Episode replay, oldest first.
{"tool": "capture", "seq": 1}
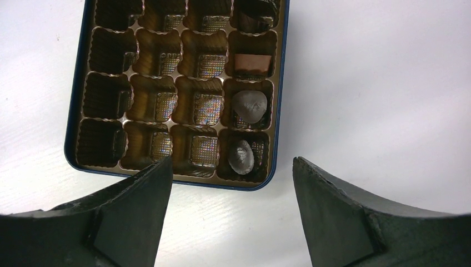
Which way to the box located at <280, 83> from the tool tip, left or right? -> Relative to the end effector, the box located at <280, 83> falls on the right.
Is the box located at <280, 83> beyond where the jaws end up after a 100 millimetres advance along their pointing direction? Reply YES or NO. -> NO
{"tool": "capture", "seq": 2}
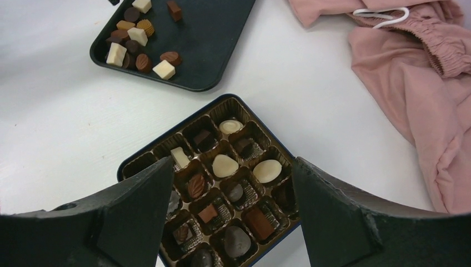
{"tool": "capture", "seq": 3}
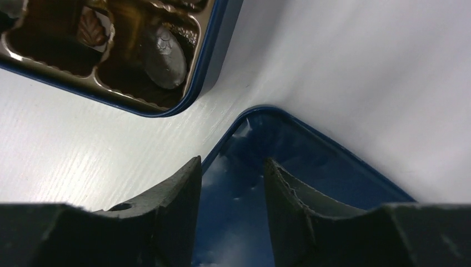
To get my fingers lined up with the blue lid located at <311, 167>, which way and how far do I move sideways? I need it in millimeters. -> For the fingers to line up with the blue lid located at <311, 167>, the hand should shift 54 millimetres to the right.
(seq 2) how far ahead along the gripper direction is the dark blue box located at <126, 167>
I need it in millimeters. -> The approach depth from the fingertips to the dark blue box located at <126, 167> is about 72 millimetres.
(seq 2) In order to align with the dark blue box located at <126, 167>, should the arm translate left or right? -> To center on the dark blue box located at <126, 167>, the arm must translate left.
